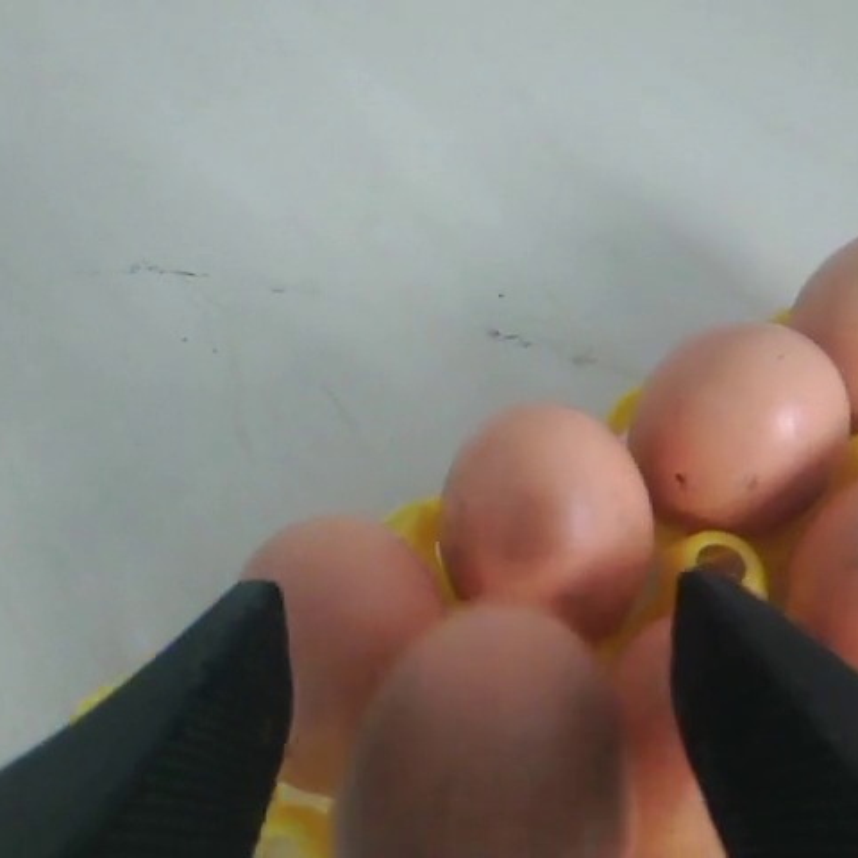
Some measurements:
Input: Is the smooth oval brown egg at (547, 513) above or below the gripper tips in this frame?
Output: Above
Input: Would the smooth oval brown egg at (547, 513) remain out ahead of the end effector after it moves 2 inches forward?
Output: No
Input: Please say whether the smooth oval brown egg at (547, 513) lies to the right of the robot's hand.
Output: Yes
